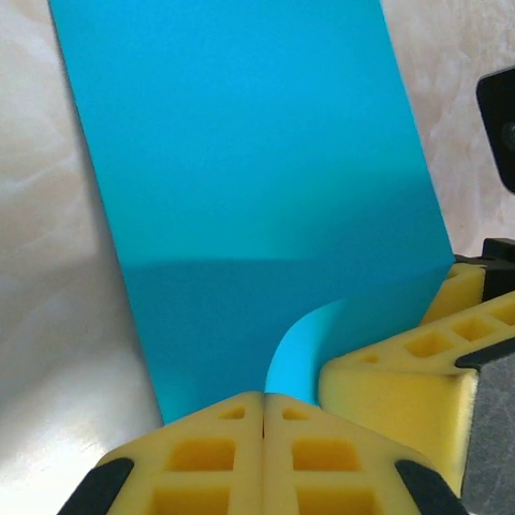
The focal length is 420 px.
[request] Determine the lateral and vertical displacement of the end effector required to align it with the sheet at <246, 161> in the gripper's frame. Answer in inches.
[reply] Left: 0.2 inches and up: 1.7 inches
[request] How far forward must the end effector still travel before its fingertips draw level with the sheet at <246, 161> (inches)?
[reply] About 2.1 inches
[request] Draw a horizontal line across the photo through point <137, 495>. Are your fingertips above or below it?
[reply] Above
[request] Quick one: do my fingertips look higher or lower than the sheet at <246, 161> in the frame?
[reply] Lower
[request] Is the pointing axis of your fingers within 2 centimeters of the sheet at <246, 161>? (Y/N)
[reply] N
